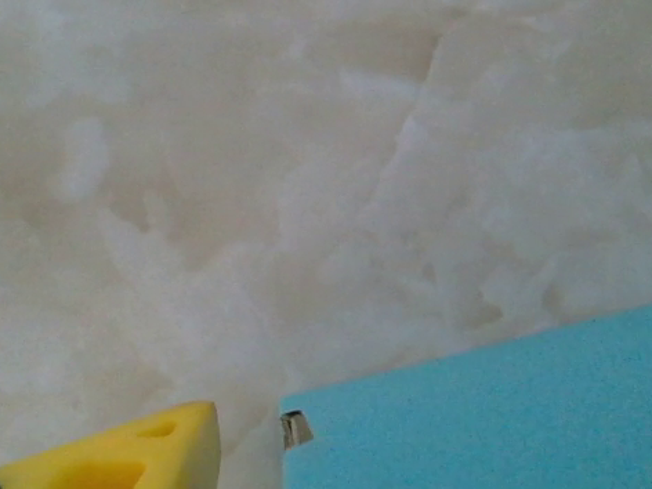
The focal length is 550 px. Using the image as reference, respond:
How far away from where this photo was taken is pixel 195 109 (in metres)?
0.162

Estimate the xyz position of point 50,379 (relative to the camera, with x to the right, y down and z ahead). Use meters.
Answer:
(-0.073, 0.036, 0.141)

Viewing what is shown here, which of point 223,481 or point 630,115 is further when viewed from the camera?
point 630,115

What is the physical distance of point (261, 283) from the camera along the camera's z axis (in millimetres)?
151

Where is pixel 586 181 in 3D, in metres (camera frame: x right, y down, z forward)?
(0.078, -0.019, 0.165)

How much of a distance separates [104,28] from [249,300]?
9.8 centimetres

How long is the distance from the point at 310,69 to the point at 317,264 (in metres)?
0.062

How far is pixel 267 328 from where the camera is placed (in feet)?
0.486

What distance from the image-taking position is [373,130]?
6.48 inches

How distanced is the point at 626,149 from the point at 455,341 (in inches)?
3.22

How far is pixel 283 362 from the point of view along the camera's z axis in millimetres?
146

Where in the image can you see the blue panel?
(535,437)

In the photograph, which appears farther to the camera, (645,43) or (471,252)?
(645,43)

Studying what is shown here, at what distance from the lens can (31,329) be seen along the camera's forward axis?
5.63 inches

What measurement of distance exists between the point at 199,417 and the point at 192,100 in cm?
10.8

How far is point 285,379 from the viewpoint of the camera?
0.145 meters

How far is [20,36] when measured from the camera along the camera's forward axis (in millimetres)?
164

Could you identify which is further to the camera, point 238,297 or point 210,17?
point 210,17
